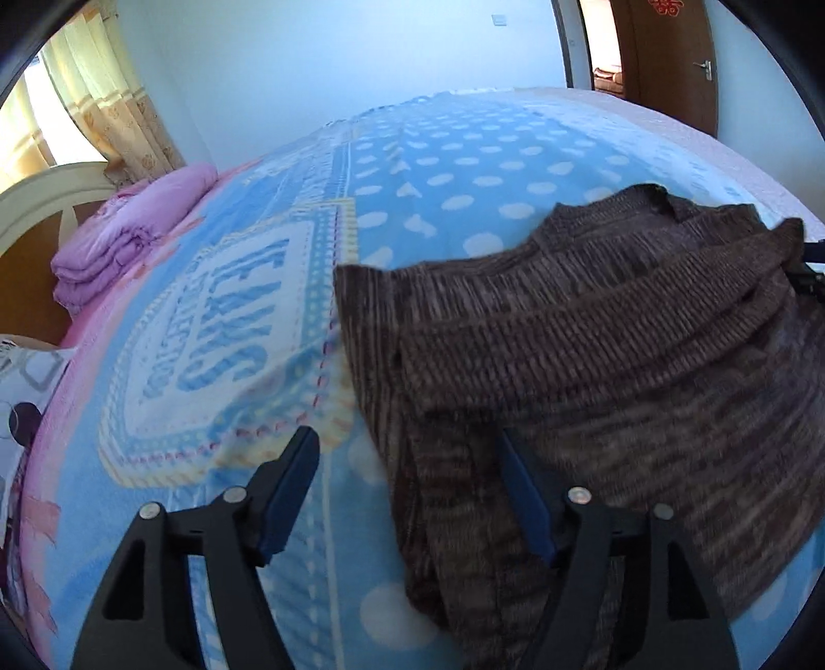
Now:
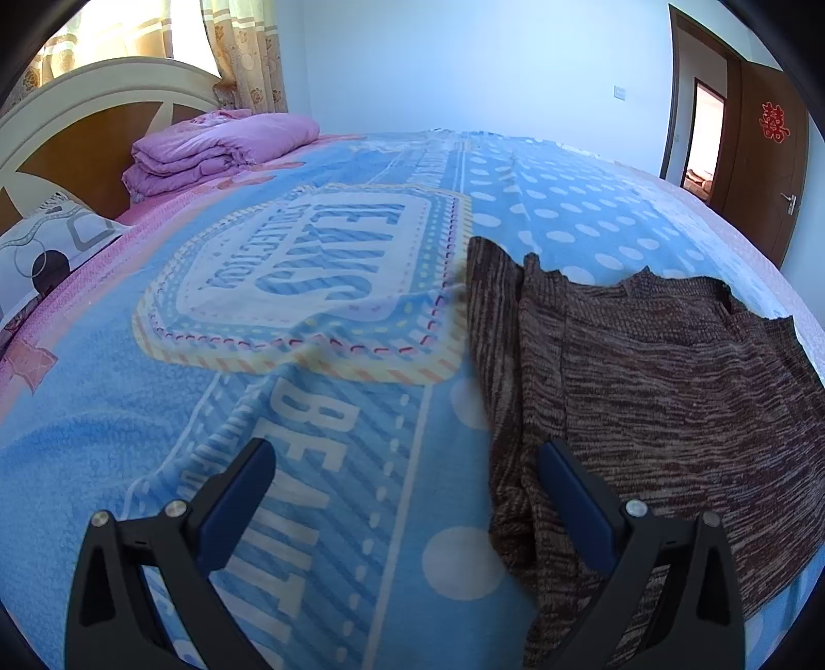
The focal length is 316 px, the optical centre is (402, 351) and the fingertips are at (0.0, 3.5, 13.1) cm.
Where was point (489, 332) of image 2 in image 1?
[370, 375]
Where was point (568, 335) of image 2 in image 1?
[466, 338]
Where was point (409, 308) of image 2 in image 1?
[299, 370]
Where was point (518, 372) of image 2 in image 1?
[405, 415]
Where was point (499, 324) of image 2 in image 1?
[379, 361]
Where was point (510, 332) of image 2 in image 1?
[394, 365]
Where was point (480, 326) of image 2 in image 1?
[360, 370]
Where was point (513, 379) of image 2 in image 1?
[399, 429]
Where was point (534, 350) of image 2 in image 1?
[423, 378]
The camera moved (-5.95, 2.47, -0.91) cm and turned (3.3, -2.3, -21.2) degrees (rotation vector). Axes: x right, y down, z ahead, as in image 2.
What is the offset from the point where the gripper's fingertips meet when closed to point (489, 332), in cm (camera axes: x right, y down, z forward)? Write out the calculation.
Same point in image 1: (370, 375)
Lens distortion: small
Without the rotation = (370, 375) rotated by (-3.3, 2.3, 21.2) degrees = (373, 382)
Disparity in x = 373 − 489 = -116 px
Pixels from centre = 373 − 402 = -29 px
Depth = (focal length × move right − pixels from centre × move ahead) ÷ disparity = (316 × (-5.95) − (-29) × (-0.91)) ÷ (-116) = (-1880.2 − 26.39) ÷ (-116) = -1906.59 ÷ (-116) = 16.4 cm
Right of the camera = (x − centre x) × depth ÷ focal length = (489 − 402) × 16.4 ÷ 316 = 4.5 cm
Down from the camera = (y − centre y) × depth ÷ focal length = (332 − 351) × 16.4 ÷ 316 = -1.0 cm
From the fingertips = (right, down, depth) − fingertips = (4.5, -1.0, 16.4) − (0.0, 3.5, 13.1) = (4.5, -4.5, 3.3) cm
Between the fingers? no
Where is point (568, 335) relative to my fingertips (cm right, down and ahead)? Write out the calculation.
Same point in image 1: (466, 338)
Lens distortion: too large to triangulate
Depth by eye ≈ 15.8 cm
Right of the camera ≈ 9.2 cm
Down from the camera ≈ -0.9 cm
From the fingertips = (right, down, depth) − fingertips = (9.2, -0.9, 15.8) − (0.0, 3.5, 13.1) = (9.2, -4.4, 2.7) cm
Between the fingers? no
